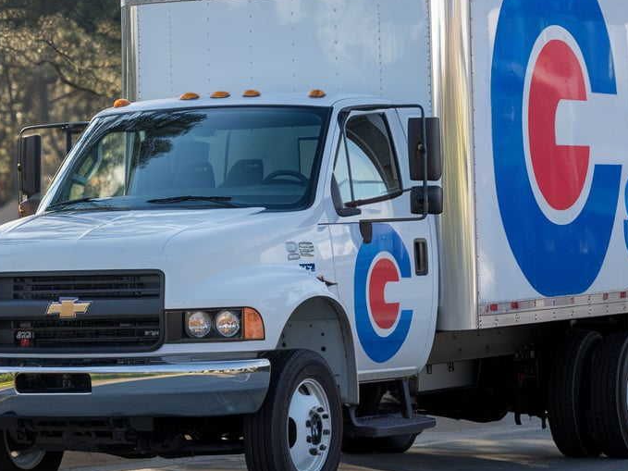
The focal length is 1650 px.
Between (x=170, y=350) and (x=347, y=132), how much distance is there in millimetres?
1970

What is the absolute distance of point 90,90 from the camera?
20.3m

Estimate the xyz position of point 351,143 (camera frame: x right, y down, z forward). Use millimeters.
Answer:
(231, -558, 10047)

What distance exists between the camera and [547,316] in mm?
11353

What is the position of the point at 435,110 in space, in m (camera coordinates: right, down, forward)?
(0.77, -0.79, 10.45)

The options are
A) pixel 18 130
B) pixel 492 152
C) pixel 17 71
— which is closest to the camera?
pixel 492 152

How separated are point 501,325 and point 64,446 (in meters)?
3.04

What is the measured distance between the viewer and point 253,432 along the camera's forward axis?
906 centimetres

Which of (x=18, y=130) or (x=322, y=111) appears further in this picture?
(x=18, y=130)

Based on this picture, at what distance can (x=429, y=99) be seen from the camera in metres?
10.5

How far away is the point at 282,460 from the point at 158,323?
107 centimetres

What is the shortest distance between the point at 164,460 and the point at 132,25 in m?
3.37

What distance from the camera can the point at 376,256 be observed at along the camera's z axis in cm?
994

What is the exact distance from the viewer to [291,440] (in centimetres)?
940

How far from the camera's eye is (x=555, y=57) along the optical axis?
11.5m

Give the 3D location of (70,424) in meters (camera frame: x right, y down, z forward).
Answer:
(-1.36, 1.06, 9.27)

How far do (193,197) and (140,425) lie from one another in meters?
1.48

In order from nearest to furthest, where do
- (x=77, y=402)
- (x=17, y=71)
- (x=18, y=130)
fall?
(x=77, y=402) → (x=17, y=71) → (x=18, y=130)

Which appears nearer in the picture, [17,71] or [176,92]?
[176,92]

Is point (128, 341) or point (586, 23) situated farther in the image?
point (586, 23)

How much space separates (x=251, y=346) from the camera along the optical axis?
894 cm

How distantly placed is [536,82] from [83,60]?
9482 millimetres

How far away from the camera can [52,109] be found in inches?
1468
